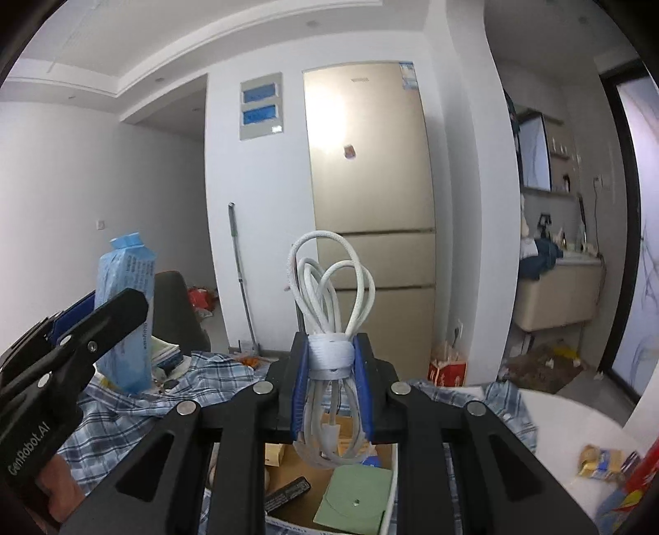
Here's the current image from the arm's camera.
Q: Which lies at the greater depth: the point at (240, 92) or the point at (400, 416)? Reply in plain English.
A: the point at (240, 92)
Q: Which lies at the greater depth: the point at (151, 406) or the point at (218, 370)? Reply in plain English.
A: the point at (218, 370)
Q: Which lies at the greater depth: the point at (180, 344) or the point at (272, 295)? Reply in plain English.
A: the point at (272, 295)
Q: How distant is the point at (510, 177) from the point at (151, 406)? Measure in centimeters. Round it. Reply in plain English.
A: Just about 153 cm.
Q: The point at (510, 177) — depth? Measure in centimeters. Round it. Reply in plain English.
A: That's 95 cm.
